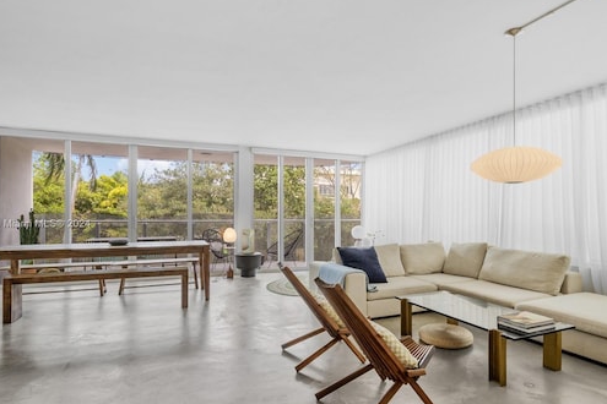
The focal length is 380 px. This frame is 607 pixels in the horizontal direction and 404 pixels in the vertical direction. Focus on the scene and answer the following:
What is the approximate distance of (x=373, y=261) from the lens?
433 centimetres

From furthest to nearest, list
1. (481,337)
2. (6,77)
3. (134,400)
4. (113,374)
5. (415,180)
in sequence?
(415,180), (6,77), (481,337), (113,374), (134,400)

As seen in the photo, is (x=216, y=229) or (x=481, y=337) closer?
(x=481, y=337)

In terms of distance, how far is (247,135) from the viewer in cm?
650

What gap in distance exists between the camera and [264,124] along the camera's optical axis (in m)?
5.77

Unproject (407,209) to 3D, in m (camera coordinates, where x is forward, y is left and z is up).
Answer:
(7.07, -1.96, -0.15)

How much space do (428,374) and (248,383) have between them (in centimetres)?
125

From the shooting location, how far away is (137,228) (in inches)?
270

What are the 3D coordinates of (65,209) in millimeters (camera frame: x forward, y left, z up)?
(6568, 3902, -147)

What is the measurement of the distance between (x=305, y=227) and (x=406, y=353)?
5.93 metres

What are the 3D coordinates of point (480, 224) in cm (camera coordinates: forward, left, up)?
(534, -254, -33)

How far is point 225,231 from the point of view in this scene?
6936 mm

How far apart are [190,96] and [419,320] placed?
3.59 m

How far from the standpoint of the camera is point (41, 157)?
21.8 feet

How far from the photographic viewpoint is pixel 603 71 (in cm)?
356

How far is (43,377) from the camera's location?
2.67m

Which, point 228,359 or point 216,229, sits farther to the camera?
point 216,229

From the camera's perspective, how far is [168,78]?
13.1 ft

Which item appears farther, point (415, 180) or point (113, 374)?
point (415, 180)

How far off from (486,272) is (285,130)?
359cm

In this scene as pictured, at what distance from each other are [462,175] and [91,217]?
6.13 meters

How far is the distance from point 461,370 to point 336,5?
267 cm

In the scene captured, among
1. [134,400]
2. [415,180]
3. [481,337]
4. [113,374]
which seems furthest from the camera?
[415,180]
